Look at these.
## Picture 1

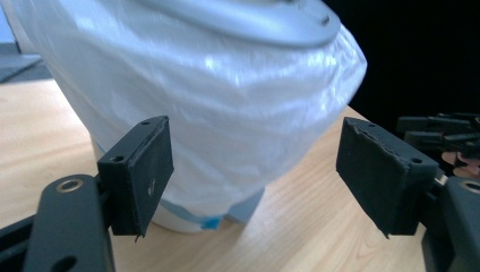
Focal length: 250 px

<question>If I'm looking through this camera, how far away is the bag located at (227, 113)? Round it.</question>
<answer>14 centimetres.</answer>
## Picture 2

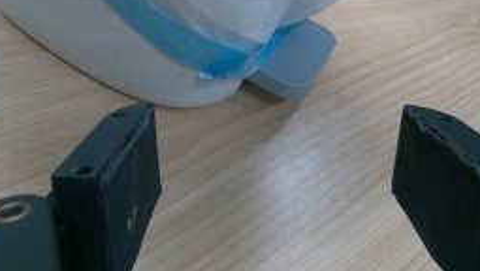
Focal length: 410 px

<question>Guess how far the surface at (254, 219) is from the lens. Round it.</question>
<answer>20 centimetres.</answer>
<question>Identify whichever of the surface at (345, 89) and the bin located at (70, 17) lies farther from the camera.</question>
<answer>The surface at (345, 89).</answer>
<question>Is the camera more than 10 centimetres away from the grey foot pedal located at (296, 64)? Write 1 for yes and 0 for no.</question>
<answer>1</answer>
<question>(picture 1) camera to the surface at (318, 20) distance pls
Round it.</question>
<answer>17 centimetres.</answer>
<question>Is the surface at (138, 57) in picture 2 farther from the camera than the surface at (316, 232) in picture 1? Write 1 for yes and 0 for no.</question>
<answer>0</answer>
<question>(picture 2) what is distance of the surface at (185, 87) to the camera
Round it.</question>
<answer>21 centimetres.</answer>
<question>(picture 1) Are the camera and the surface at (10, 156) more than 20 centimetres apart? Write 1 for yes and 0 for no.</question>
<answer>1</answer>
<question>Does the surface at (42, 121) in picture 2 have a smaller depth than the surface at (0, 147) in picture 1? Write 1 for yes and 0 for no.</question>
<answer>1</answer>
